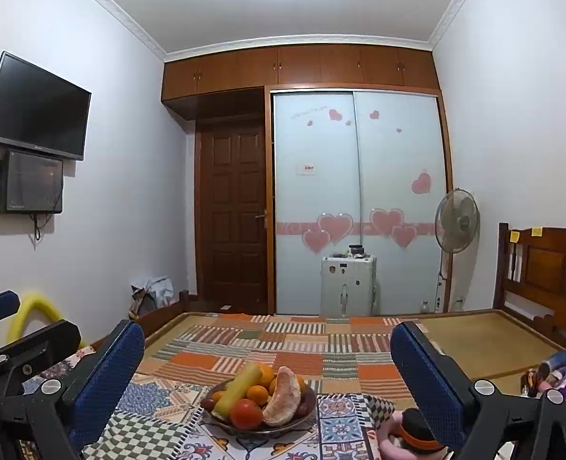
**What's the distance to point (x=343, y=115) from the camera position?**
Roughly 2.33 m.

**Is distance camera to point (x=107, y=445) smaller than 0.15 m? True or false?**
False

**Okay, point (x=262, y=52) versus point (x=58, y=147): which one's closer to the camera?**
Point (x=58, y=147), I think.

**distance from camera to point (x=405, y=220)?**
About 2.27 m.

**Estimate depth: point (x=328, y=219).**
2.36 m from the camera.

